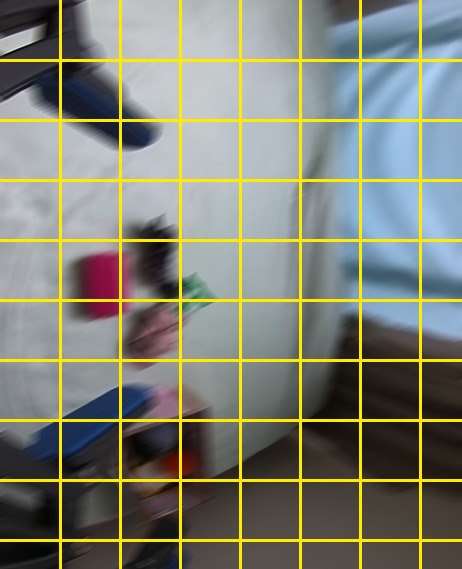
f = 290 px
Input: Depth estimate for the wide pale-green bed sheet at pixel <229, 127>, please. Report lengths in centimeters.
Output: roughly 52.2 centimetres
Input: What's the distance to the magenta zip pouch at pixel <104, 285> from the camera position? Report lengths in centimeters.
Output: roughly 41.3 centimetres
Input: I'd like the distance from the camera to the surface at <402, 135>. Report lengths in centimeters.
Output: roughly 75.3 centimetres
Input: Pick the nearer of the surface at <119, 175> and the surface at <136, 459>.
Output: the surface at <119, 175>
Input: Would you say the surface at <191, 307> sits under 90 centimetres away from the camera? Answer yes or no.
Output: yes
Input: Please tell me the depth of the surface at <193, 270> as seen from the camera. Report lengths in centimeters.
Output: roughly 54.4 centimetres
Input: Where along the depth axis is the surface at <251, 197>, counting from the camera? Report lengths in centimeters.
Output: roughly 59.5 centimetres
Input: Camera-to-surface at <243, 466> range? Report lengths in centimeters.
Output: roughly 88.7 centimetres
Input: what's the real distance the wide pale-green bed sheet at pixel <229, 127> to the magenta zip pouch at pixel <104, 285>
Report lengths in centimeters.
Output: roughly 38.5 centimetres
